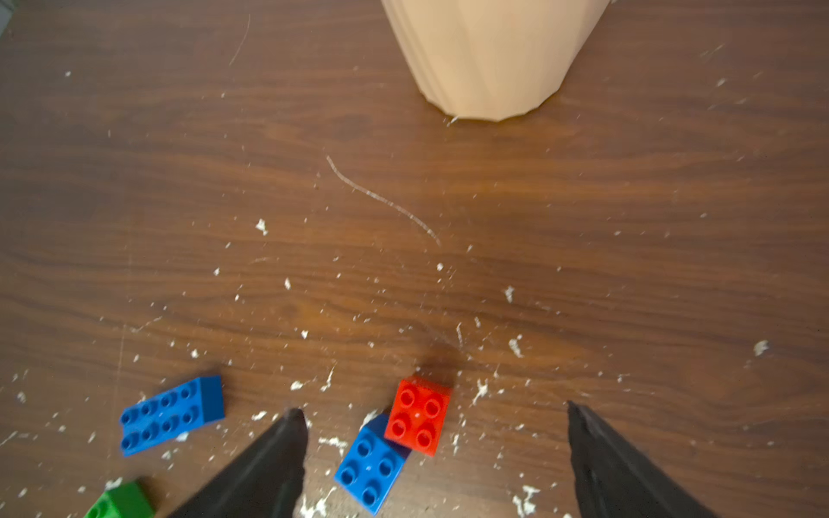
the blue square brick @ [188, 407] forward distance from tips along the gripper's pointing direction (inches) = 3.3
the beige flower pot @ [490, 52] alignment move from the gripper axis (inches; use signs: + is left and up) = [-1.5, +4.6]
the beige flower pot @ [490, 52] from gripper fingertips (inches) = 8.1
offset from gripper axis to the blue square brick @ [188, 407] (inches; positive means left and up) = [+7.1, -3.9]
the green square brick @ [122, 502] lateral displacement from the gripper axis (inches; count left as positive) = +8.7
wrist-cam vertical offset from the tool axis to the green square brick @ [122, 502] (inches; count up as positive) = -5.9
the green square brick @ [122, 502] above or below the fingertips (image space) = below
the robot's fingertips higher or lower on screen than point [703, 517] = higher
